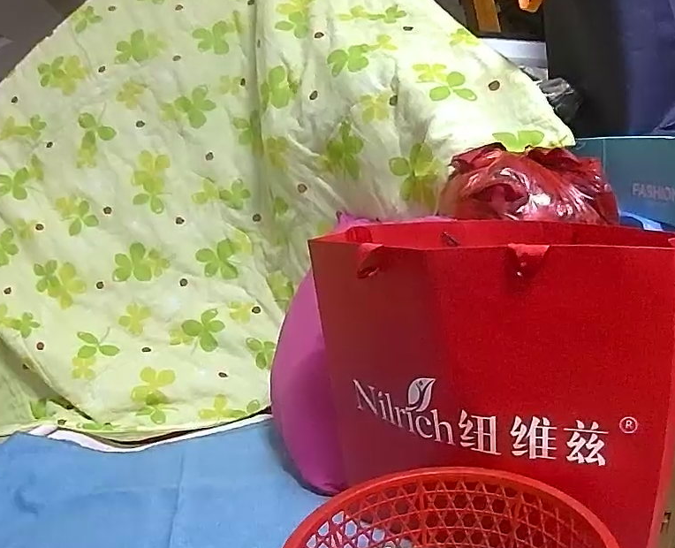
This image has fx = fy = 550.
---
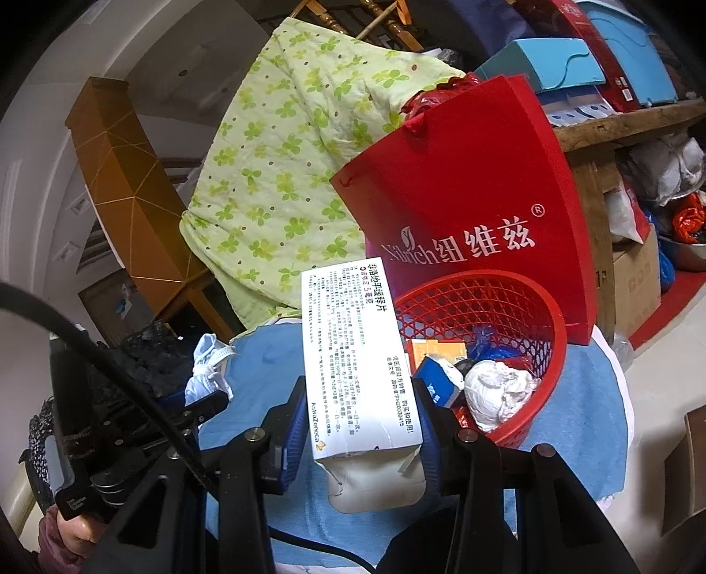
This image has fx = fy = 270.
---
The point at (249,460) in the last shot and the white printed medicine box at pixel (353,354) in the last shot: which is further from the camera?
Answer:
white printed medicine box at pixel (353,354) in the last shot
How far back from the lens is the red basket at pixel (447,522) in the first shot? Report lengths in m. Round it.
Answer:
0.42
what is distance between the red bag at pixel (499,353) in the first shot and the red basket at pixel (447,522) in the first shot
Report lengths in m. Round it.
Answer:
0.16
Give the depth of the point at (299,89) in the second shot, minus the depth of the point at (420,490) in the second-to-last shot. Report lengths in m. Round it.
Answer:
0.39
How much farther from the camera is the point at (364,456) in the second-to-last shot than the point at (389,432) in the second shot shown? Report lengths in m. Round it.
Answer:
0.45
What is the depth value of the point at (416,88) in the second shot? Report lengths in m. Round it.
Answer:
0.47
